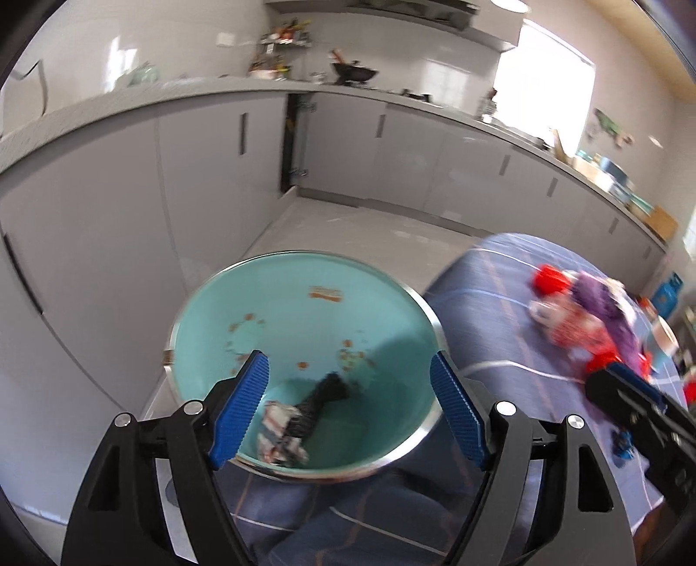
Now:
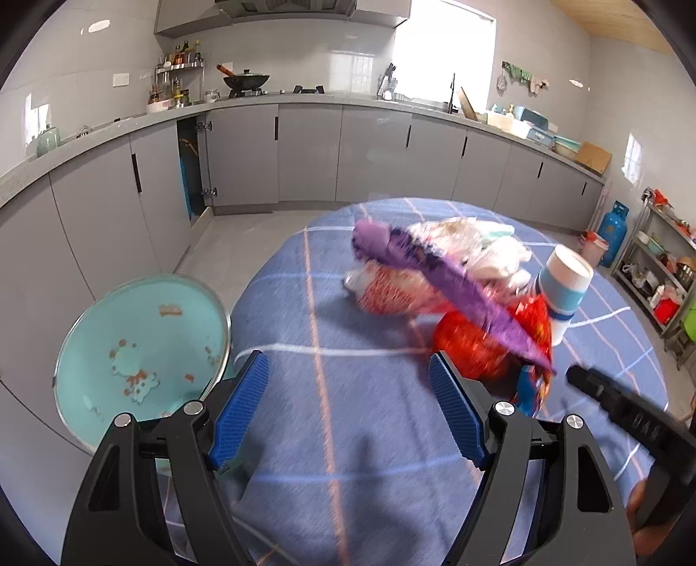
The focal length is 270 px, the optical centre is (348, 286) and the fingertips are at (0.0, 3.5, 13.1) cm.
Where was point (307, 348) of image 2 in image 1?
[528, 368]
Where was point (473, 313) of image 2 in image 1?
[629, 360]
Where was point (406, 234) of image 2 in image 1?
[607, 290]
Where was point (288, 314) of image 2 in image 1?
[504, 333]
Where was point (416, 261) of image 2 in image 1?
[606, 310]
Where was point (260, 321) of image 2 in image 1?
[485, 336]
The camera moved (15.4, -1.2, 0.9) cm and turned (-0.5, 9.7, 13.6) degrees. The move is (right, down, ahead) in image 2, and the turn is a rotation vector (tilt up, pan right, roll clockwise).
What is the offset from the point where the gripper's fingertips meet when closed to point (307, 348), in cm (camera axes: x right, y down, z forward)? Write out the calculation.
Same point in image 1: (528, 368)
Lens distortion: too large to triangulate
Depth ≈ 18.9 cm
Right of the camera ≈ -2.9 cm
Down from the camera ≈ 4.5 cm
Offset = (right, down, depth) − fingertips = (-2.9, 4.5, 18.9) − (0.0, 3.5, 13.1) = (-2.9, 1.0, 5.8) cm
If I closed now, would that point be between the fingertips? no
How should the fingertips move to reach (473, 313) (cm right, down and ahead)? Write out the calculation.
Same point in image 1: (629, 360)
Lens distortion: too large to triangulate
Depth ≈ 16.9 cm
Right of the camera ≈ 8.5 cm
Down from the camera ≈ 1.8 cm
Offset = (right, down, depth) − fingertips = (8.5, 1.8, 16.9) − (0.0, 3.5, 13.1) = (8.5, -1.7, 3.8) cm
If I closed now, would that point be between the fingertips? no
